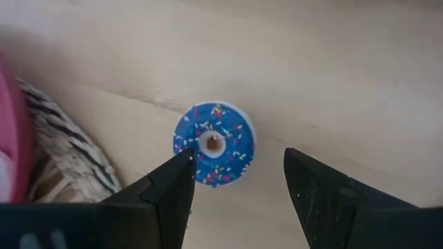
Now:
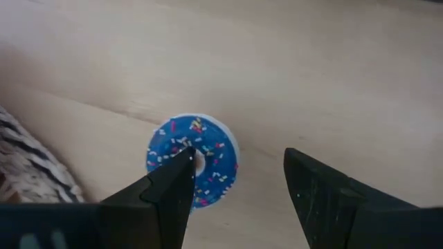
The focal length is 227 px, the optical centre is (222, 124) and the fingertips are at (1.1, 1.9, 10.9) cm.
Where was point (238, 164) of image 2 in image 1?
[255, 144]
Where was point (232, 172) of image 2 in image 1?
[250, 151]
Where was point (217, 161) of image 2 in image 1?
[236, 141]
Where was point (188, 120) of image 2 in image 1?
[209, 107]
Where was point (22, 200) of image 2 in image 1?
[64, 177]
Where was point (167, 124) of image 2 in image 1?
[190, 111]
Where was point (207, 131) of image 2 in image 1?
[226, 115]
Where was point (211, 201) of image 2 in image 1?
[233, 178]
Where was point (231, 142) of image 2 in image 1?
[248, 124]
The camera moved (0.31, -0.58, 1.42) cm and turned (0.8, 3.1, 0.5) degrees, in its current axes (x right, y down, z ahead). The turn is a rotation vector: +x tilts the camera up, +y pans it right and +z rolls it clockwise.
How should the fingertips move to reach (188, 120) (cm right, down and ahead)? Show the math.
In image 1: (209, 107)
Lens distortion: small, but the point shifts too little to triangulate reliably
Estimated depth ~ 11.3 cm
Right of the camera = (x - centre x) * depth / focal length = (188 - 222) * 11.3 / 227 = -1.7 cm
Down from the camera = (y - centre y) * depth / focal length = (120 - 124) * 11.3 / 227 = -0.2 cm
Offset = (right, down, depth) - fingertips = (-1.7, -0.2, 11.3) - (1.1, 1.9, 10.9) = (-2.8, -2.1, 0.4) cm
If I closed now, would that point be between the fingertips? maybe
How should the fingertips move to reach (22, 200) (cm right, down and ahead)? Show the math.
In image 1: (64, 177)
Lens distortion: small
Without the rotation = (64, 177) rotated by (-0.8, -3.1, -0.5) degrees = (45, 184)
Disparity in x = 45 - 22 = 23 px
Pixels from centre = 45 - 222 = -177 px
Depth = (focal length * move right - pixels from centre * move ahead) / disparity = (227 * 0.31 - (-177) * 1.42) / 23 = (70.37 - (-251.34)) / 23 = 321.71 / 23 = 14.0 cm
Right of the camera ~ -12.5 cm
Down from the camera ~ 4.7 cm
Offset = (right, down, depth) - fingertips = (-12.5, 4.7, 14.0) - (1.1, 1.9, 10.9) = (-13.6, 2.8, 3.1) cm
If I closed now, would that point be between the fingertips? no
